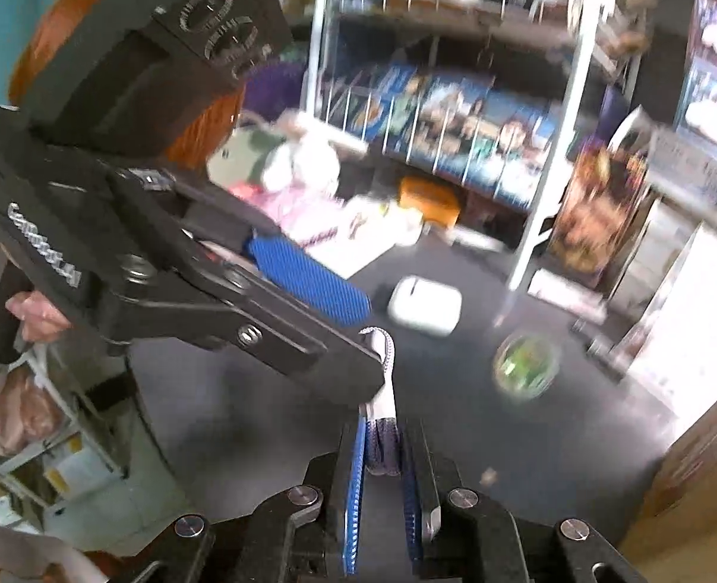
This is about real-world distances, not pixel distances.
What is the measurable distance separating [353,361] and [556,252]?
330 mm

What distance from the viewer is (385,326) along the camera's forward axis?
0.862 ft

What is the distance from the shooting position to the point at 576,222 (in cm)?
32.7

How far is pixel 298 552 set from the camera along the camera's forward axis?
5.9 centimetres

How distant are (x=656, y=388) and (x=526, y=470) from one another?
0.139 m

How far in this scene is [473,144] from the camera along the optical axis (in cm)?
32.6

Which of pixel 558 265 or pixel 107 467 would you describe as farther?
pixel 107 467

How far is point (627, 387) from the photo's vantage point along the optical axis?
0.723 feet

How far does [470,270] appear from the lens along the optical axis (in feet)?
1.102

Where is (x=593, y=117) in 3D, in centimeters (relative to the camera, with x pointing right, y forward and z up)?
(25.2, 31.0, 20.1)

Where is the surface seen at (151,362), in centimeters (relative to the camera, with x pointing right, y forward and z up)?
(-14.7, 22.5, -4.6)

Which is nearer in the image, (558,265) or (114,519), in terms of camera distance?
(558,265)

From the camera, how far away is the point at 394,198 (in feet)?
1.460

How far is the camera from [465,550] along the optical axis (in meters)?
0.059

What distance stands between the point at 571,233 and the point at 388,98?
25.6 centimetres

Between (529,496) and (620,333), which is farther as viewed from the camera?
(620,333)

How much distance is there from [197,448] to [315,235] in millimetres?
199

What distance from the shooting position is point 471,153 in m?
0.327

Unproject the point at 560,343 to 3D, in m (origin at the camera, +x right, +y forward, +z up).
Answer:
(0.163, 0.262, -0.039)

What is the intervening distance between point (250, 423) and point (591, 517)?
0.683 feet

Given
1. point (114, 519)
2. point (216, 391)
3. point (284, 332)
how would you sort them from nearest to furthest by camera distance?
point (284, 332), point (216, 391), point (114, 519)

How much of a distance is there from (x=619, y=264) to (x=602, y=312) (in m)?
0.053

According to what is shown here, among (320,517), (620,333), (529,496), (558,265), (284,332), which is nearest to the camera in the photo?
(320,517)
